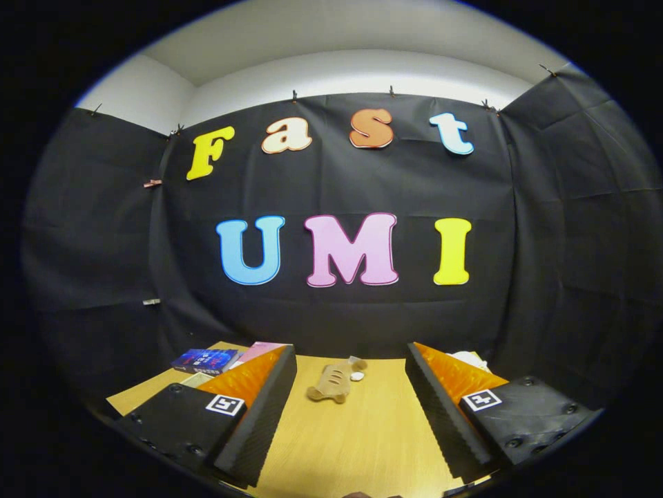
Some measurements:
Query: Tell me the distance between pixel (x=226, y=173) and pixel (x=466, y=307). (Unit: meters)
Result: I get 1.352m.
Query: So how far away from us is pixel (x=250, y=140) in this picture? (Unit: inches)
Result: 39.2in, roughly.
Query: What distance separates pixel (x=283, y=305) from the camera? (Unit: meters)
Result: Maybe 0.936m.
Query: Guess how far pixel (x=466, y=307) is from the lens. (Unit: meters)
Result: Approximately 0.842m.
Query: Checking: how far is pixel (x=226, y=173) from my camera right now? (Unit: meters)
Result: Somewhere near 1.002m.
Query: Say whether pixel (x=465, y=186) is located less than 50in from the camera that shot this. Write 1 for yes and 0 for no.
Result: 1
